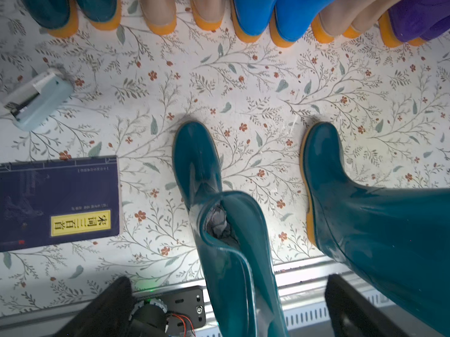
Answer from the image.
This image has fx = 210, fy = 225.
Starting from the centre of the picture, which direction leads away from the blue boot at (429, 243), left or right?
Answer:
left
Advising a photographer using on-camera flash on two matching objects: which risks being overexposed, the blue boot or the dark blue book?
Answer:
the blue boot
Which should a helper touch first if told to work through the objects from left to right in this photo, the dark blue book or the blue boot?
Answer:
the dark blue book
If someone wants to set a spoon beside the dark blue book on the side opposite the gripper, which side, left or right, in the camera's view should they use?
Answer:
left
